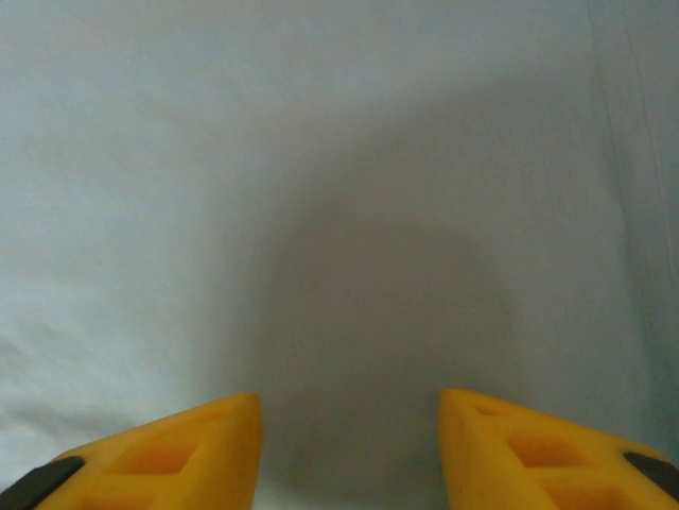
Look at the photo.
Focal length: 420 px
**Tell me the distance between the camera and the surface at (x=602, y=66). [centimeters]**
9.5

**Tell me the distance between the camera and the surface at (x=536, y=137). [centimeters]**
9.7

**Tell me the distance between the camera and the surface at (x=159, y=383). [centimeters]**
11.0

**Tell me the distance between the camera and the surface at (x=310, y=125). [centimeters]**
10.5

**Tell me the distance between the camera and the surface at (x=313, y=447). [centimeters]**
10.4

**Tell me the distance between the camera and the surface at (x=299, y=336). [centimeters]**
10.5

